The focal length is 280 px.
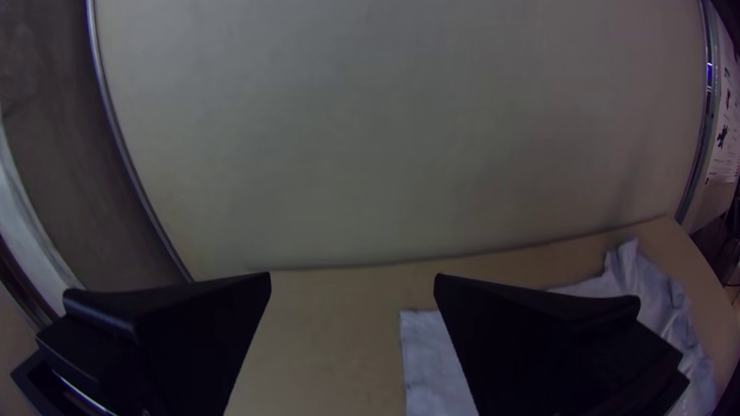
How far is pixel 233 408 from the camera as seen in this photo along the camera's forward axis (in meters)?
0.28

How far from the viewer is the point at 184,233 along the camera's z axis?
0.46 metres

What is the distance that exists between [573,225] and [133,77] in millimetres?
896

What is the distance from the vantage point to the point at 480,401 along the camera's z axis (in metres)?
0.07

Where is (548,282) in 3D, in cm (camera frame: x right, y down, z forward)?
(33.7, 13.7, 42.9)

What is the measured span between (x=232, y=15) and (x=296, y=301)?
468 millimetres

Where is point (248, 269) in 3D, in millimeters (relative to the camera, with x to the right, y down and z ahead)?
(-244, 126, 513)

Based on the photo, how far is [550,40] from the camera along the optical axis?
0.31 metres

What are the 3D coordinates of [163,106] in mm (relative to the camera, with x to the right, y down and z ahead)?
(-331, -167, 337)

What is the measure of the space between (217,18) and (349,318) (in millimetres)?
500

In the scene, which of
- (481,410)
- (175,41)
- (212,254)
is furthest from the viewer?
(212,254)

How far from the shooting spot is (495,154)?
1.340 ft

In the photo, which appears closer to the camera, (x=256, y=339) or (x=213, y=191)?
(x=256, y=339)

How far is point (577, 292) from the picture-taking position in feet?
1.29

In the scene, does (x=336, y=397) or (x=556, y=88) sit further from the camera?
(x=556, y=88)

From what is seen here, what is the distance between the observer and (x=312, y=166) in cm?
41.0

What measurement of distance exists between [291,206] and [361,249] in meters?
0.14

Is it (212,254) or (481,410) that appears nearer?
(481,410)

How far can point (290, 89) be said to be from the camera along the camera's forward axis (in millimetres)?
348

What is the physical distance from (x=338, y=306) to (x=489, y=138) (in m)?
0.36

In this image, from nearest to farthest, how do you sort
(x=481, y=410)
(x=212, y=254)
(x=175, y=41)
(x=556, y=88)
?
(x=481, y=410)
(x=175, y=41)
(x=556, y=88)
(x=212, y=254)

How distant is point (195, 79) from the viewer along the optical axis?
323 millimetres

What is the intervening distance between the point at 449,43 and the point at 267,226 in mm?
412
